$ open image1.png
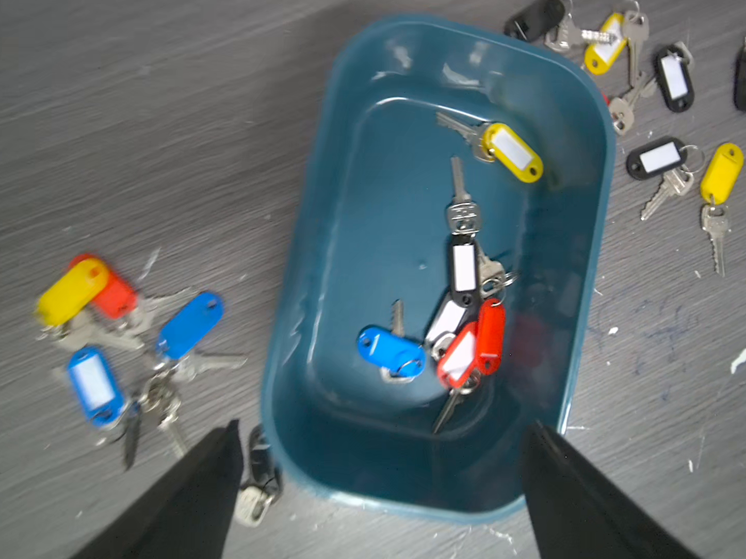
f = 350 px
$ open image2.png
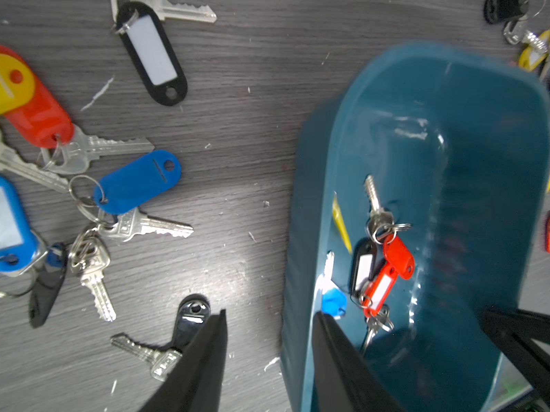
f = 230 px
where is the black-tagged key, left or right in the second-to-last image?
right
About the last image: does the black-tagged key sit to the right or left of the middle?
left
